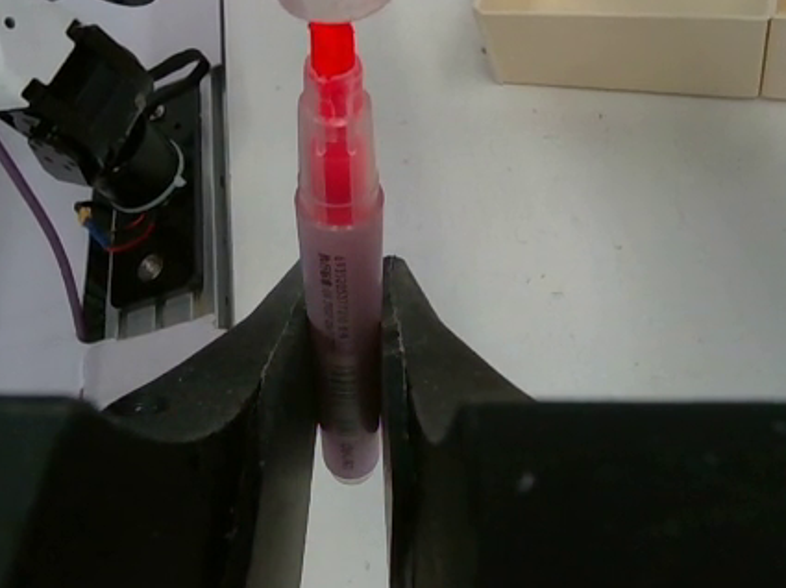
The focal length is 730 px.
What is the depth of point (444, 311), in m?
0.43
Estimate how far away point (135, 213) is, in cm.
53.4
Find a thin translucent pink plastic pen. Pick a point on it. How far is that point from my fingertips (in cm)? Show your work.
Where the fingertips would meet: at (354, 272), depth: about 14.9 cm
Thin translucent pink plastic pen: at (341, 200), depth: about 8.8 cm
Ahead = object depth - fingertip depth = 8.8 - 14.9 = -6.1 cm
Right of the fingertips: about 0.1 cm
Down from the fingertips: about -1.5 cm
Total distance = sqrt(ahead^2 + right^2 + down^2) = sqrt((-6.1)^2 + 0.1^2 + (-1.5)^2) = 6.3 cm
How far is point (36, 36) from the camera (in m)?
0.42
